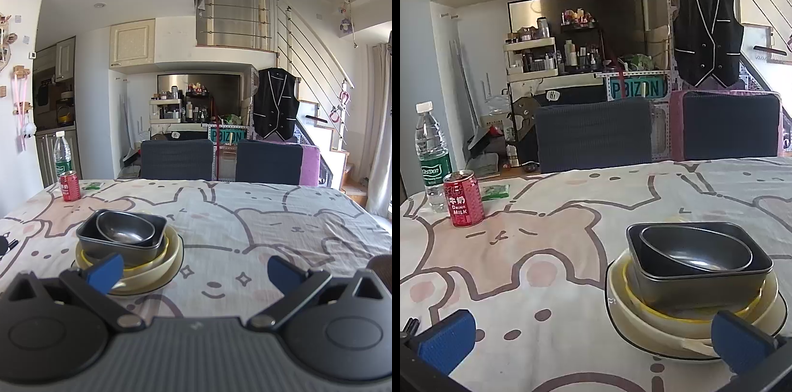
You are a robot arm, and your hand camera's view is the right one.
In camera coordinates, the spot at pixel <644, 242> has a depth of three hundred fifty-six millimetres.
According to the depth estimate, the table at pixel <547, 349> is three hundred sixty millimetres from the camera.
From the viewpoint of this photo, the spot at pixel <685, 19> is two thousand one millimetres away.
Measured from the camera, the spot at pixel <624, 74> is two thousand one hundred eighty-seven millimetres away.
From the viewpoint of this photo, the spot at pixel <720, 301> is three hundred twelve millimetres away.
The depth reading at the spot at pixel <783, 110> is two thousand three hundred twelve millimetres.
